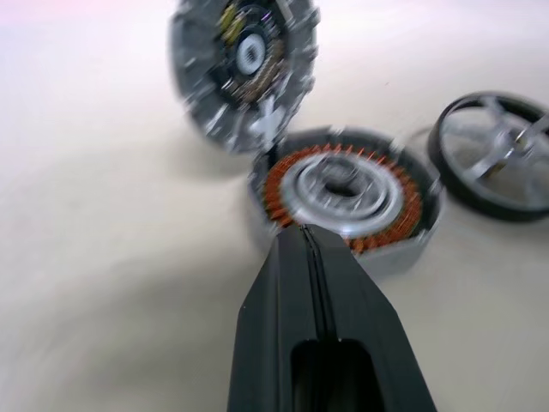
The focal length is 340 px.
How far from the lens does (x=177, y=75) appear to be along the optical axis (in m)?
0.128

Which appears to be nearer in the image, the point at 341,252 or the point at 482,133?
the point at 341,252

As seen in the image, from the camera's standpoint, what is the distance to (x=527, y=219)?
0.178 metres

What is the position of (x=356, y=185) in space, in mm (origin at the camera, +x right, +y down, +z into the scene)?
(41, -10, 169)

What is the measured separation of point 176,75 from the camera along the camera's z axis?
0.128m

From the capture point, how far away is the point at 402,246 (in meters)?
0.136

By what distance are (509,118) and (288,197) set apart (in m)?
0.160

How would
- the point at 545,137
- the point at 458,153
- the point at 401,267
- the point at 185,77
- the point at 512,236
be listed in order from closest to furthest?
the point at 185,77, the point at 401,267, the point at 512,236, the point at 545,137, the point at 458,153

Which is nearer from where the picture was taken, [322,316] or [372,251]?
[322,316]

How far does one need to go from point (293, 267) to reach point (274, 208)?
0.088 m

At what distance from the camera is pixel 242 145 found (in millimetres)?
168

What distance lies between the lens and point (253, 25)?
0.510 feet

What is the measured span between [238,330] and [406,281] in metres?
0.115

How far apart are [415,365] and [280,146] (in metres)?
0.146

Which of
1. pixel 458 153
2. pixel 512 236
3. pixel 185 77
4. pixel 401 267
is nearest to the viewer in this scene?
pixel 185 77

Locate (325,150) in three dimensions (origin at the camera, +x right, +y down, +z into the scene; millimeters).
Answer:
(30, -31, 193)

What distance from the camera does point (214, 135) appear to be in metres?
0.151

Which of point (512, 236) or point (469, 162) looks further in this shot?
point (469, 162)

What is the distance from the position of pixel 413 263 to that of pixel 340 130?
0.281 feet

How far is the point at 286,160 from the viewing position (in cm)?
18.7

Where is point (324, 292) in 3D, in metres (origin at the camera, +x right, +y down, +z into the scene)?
(0.010, 0.017, 0.068)

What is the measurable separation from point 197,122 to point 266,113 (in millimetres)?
44

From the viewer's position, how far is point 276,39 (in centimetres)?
16.9
